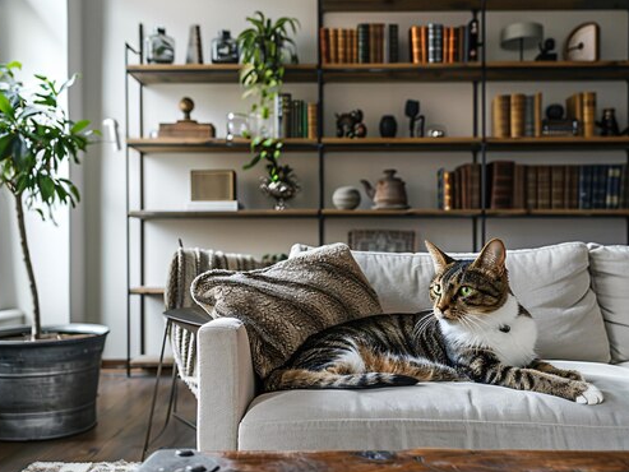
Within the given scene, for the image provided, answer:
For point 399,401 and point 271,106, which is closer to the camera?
point 399,401

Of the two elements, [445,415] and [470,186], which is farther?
[470,186]

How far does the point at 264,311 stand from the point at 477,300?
0.59m

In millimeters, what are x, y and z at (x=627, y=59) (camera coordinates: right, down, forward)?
(2026, -1145, 4200)

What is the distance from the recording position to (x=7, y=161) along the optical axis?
277 centimetres

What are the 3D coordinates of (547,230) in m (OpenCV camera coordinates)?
(1.51, -0.04, 4.21)

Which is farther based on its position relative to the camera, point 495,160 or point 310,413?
point 495,160

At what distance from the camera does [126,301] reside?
4322mm

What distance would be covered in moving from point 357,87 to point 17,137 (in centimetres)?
226

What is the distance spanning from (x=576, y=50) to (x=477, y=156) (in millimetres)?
889

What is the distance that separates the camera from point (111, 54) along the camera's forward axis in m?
4.37

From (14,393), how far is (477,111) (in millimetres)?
3107

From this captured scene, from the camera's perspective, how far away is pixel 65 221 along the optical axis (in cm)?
399

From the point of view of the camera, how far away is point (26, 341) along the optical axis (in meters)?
2.83

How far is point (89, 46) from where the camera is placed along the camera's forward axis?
14.3ft

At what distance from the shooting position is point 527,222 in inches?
166

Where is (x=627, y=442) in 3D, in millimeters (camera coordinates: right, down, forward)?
(741, 489, 1527)

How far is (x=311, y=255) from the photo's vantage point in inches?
83.1

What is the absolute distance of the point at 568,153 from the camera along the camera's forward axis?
13.8ft

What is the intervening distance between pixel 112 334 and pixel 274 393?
9.60 feet

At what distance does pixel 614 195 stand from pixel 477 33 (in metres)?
1.30
